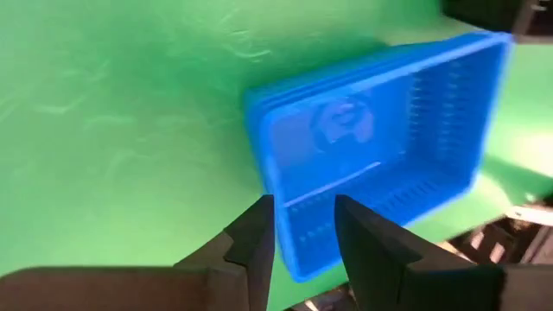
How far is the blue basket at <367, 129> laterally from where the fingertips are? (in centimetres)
right by 6.0
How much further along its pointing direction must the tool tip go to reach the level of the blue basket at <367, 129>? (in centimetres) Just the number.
12.0
